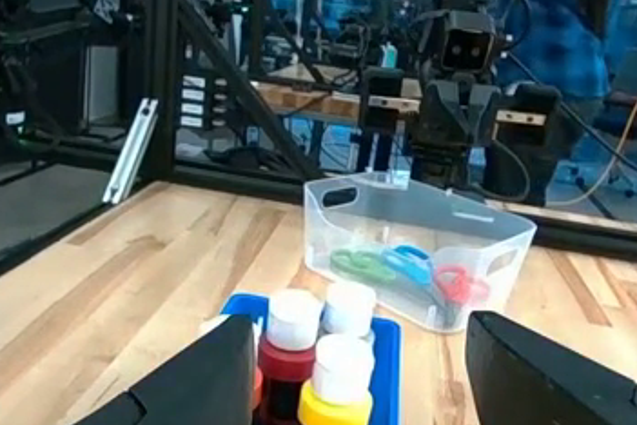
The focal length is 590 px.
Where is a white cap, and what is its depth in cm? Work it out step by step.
Location: (294, 306)
Edge pixels: (289, 351), (296, 290)
Span in the image = √((296 − 289)² + (351 − 290)²) = 61 px
Physical span ≈ 3.1 cm
Distance from the camera = focal length × physical span / span in the image = 590 × 3.1 / 61 = 30.0 cm
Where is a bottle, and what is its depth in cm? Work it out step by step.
Location: (334, 409)
Edge pixels: (302, 395), (370, 408)
Span in the image = √((370 − 302)² + (408 − 395)²) = 69 px
Physical span ≈ 3.1 cm
Distance from the camera = focal length × physical span / span in the image = 590 × 3.1 / 69 = 26.5 cm
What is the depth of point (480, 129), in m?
0.535
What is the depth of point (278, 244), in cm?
64.4
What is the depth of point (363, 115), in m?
0.578
